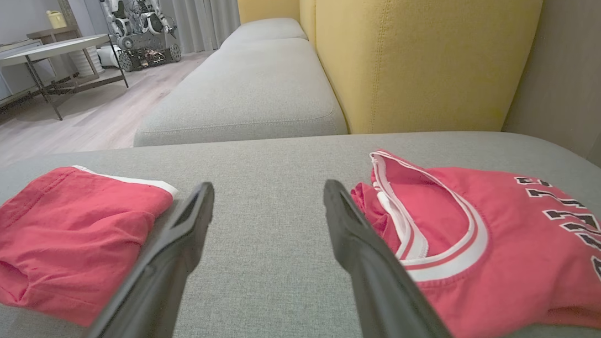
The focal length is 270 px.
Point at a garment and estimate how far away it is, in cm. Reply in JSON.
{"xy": [61, 242], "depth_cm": 24.0}
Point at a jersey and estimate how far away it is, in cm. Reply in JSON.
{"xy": [491, 256], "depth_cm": 20.9}
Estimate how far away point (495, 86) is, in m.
0.51
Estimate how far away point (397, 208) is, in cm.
26.2
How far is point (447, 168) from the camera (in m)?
0.31
